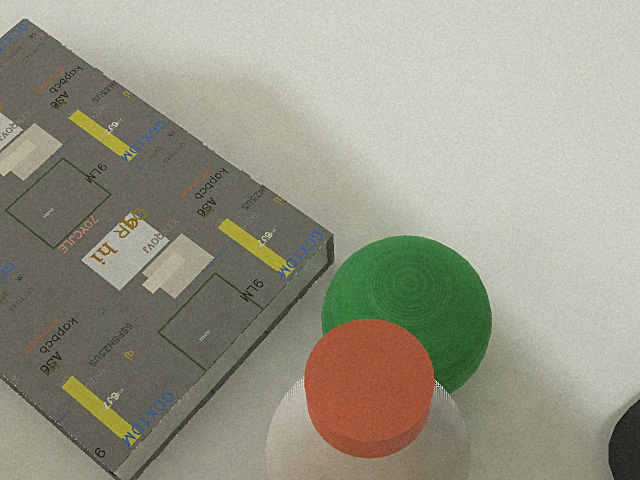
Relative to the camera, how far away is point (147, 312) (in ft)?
1.372

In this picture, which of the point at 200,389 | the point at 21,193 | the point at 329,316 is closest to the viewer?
the point at 329,316

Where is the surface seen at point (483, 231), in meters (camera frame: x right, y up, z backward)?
(0.073, 0.004, -0.460)

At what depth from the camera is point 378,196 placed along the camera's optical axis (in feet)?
1.545

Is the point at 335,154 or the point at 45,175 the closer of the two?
the point at 45,175

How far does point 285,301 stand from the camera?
1.443 ft

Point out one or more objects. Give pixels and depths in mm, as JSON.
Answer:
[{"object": "book", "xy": [129, 257], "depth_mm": 431}]

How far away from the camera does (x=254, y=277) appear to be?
424mm

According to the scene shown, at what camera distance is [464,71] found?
50.3 cm

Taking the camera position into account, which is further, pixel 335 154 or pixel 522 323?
pixel 335 154

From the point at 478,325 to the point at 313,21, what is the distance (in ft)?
0.684

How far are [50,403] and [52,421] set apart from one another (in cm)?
2.6

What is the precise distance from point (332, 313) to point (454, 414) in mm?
115

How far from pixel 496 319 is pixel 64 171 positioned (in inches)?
7.82

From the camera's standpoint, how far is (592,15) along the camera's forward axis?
1.697 feet

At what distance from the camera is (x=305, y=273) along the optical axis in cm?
44.0

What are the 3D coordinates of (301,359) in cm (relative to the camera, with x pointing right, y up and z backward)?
(-0.8, -5.0, -43.4)

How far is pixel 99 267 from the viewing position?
16.88 inches
